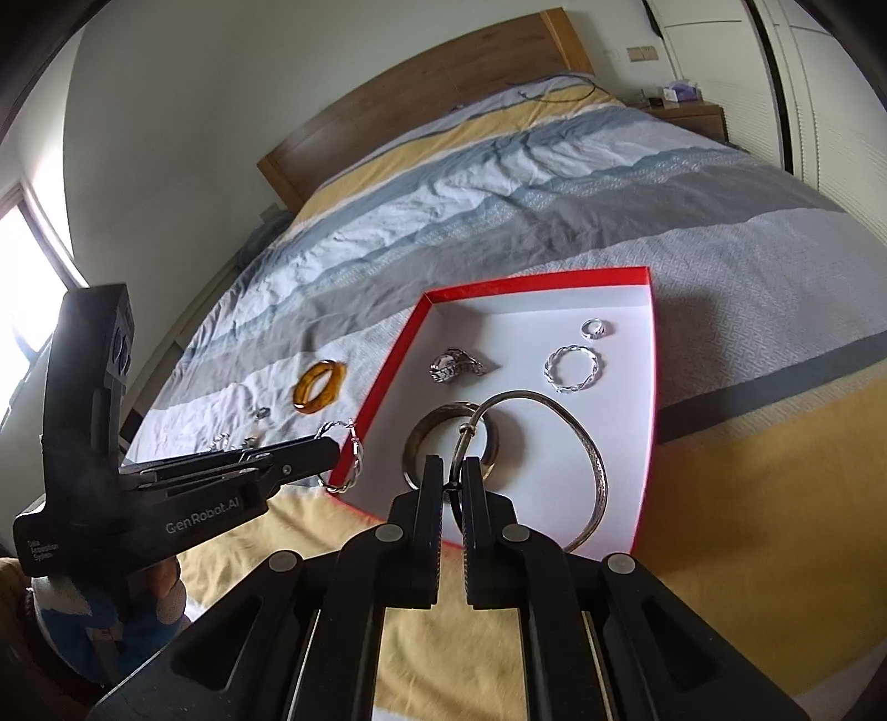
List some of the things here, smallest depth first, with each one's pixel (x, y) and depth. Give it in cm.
- silver ring: [593, 329], 24.4 cm
- wide metal bangle: [443, 413], 26.1 cm
- silver ring: [454, 361], 28.2 cm
- white red box: [513, 324], 28.9 cm
- amber bangle: [302, 402], 38.5 cm

